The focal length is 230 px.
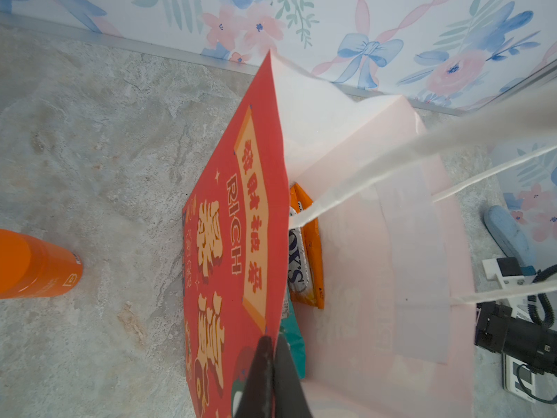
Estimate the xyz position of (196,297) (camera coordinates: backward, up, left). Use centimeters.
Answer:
(-21.3, -7.6, 7.6)

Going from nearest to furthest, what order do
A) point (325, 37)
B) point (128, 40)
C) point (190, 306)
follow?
point (190, 306)
point (128, 40)
point (325, 37)

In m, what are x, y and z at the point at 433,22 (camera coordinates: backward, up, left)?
(-0.468, 0.341, -0.303)

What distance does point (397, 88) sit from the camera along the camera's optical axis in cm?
61.6

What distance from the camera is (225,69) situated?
45.1 cm

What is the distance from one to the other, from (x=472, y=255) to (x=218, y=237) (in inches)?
25.18

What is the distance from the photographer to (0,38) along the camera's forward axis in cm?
32.3

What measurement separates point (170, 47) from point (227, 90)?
0.411 feet

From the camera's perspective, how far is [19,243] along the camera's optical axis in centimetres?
18.9

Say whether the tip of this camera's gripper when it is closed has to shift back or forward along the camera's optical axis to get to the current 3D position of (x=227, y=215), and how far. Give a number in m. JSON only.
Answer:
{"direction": "forward", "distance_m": 0.045}

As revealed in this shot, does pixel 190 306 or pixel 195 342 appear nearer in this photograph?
pixel 195 342

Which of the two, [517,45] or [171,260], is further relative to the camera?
[517,45]

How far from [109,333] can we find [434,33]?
0.737 m

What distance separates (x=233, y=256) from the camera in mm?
127

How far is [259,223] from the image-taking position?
99mm

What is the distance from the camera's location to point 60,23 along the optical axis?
36.8 cm

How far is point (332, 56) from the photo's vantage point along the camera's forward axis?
1.638 feet

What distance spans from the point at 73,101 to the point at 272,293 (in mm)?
421

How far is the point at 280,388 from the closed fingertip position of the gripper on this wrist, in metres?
0.027

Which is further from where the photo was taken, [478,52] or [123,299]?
[478,52]

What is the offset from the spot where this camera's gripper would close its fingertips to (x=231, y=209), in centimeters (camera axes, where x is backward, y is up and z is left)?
(-3.9, 5.2, 2.5)

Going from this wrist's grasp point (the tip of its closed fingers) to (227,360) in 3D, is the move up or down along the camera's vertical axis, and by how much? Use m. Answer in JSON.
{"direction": "down", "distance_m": 0.024}

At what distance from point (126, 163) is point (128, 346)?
0.748 ft

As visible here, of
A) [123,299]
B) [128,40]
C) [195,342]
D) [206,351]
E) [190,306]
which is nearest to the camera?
[206,351]

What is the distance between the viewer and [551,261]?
62.6 centimetres

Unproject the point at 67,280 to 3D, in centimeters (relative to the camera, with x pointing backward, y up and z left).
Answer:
(-25.0, -7.3, 23.1)

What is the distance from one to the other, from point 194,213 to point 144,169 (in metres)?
0.156
